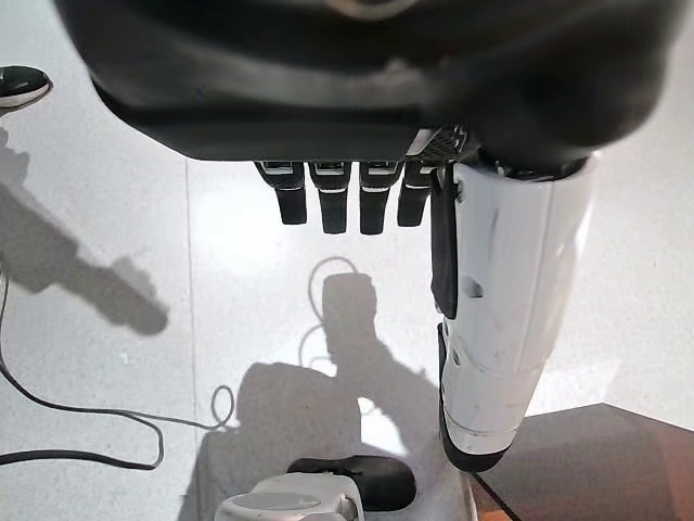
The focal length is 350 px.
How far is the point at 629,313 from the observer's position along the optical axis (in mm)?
593

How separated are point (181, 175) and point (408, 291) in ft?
1.55

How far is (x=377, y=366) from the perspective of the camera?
0.56 m

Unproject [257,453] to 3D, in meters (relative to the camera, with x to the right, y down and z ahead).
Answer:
(-0.145, 0.284, 0.509)

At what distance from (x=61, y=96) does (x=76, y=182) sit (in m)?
0.22

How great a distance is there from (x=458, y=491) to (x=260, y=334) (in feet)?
1.21

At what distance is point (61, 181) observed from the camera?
0.65m

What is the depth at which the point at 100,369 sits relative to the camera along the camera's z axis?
0.54 meters

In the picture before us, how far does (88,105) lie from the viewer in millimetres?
712

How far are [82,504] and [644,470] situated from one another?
805 mm

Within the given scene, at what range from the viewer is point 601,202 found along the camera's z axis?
0.66 meters

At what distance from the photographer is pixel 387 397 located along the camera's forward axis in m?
0.54

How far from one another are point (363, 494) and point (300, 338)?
232mm

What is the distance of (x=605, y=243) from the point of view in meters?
0.64

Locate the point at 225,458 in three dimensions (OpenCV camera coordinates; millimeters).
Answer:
(-191, 290, 506)

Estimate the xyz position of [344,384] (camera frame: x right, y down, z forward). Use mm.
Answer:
(-21, 198, 544)

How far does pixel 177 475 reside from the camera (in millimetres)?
497

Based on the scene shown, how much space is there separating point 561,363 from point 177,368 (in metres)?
0.60

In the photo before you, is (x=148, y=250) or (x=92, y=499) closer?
(x=92, y=499)
